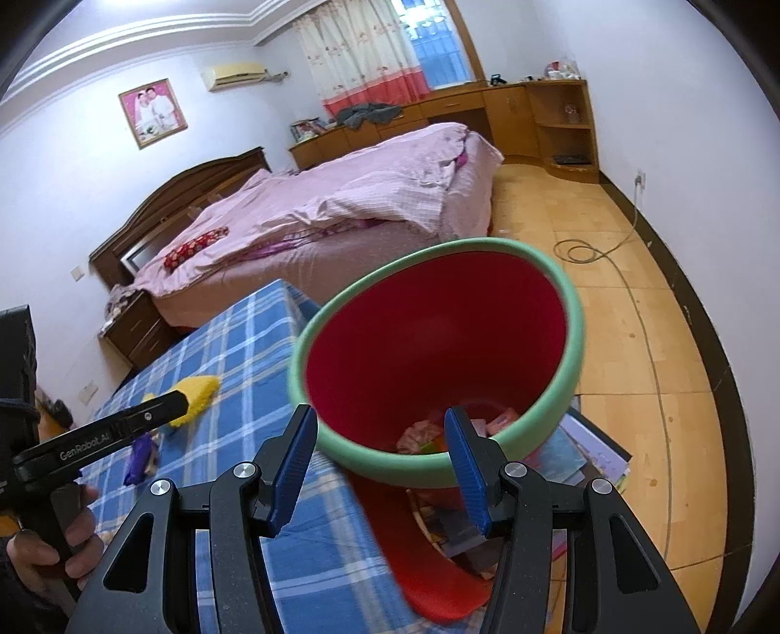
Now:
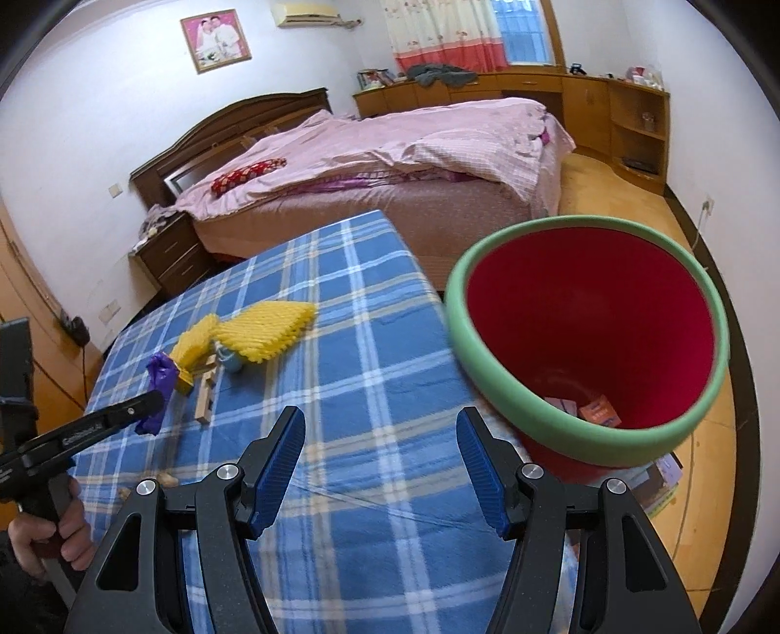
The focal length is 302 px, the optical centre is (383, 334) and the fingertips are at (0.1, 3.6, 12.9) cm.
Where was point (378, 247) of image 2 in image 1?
[269, 317]
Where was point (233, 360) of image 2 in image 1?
[166, 428]
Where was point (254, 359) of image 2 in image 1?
[179, 425]
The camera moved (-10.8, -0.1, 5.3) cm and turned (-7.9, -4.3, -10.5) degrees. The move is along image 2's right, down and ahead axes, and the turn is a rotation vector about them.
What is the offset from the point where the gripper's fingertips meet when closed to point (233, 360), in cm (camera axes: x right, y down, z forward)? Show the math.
In image 1: (166, 428)
Lens distortion: too large to triangulate
Depth ~ 23.5 cm
Right of the camera ~ -12.8 cm
Down from the camera ~ 2.3 cm
Offset = (right, down, depth) - fingertips = (-12.8, 2.3, 23.5) - (0.1, 3.6, 12.9) = (-12.9, -1.3, 10.6) cm
Between the fingers? no
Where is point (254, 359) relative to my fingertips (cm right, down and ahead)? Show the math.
In image 1: (179, 425)
Lens distortion: too large to triangulate
Depth ~ 21.9 cm
Right of the camera ~ -10.0 cm
Down from the camera ~ 1.9 cm
Offset = (right, down, depth) - fingertips = (-10.0, 1.9, 21.9) - (0.1, 3.6, 12.9) = (-10.1, -1.7, 9.0) cm
Between the fingers? no
